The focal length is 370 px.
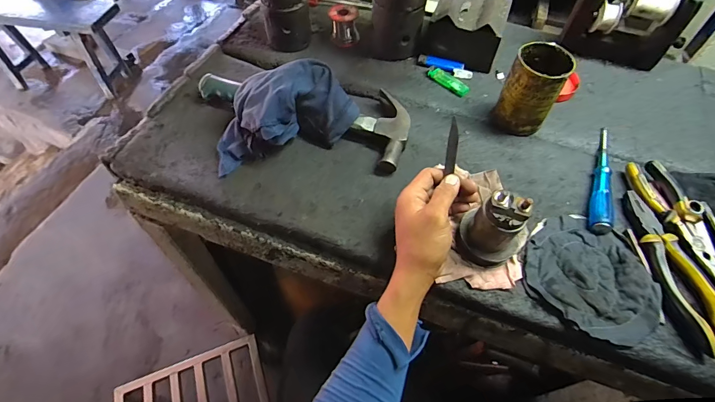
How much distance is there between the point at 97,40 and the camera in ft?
7.35

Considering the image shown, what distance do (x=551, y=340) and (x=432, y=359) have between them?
0.40 meters

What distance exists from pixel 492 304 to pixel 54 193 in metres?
2.34

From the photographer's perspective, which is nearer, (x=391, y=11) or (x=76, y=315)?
(x=391, y=11)

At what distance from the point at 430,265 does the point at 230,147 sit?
34.0 cm

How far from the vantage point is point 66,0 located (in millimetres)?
2169

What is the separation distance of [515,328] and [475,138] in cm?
27.8

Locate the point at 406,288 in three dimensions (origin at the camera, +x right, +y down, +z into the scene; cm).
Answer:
(5.3, 9.2, 38.8)

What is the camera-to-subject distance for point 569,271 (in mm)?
431

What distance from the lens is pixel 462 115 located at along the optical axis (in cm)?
58.7

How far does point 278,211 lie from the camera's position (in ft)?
1.62

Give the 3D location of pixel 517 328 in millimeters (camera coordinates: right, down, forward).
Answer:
(190, 150, 428)

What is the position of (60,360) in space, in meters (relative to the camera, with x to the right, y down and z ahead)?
(-0.922, 0.495, 1.219)

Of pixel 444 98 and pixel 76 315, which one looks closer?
pixel 444 98

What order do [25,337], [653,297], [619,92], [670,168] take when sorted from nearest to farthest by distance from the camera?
[653,297] < [670,168] < [619,92] < [25,337]

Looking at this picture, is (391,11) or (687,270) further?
(391,11)

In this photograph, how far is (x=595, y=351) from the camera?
0.40m

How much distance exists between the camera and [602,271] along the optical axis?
0.43 m

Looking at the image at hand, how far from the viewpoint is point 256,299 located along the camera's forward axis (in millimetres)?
1116

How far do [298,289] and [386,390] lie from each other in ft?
1.58

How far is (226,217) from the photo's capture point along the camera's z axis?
1.676 feet

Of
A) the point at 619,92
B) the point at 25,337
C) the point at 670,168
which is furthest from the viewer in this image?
the point at 25,337

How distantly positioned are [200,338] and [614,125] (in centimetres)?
127.6
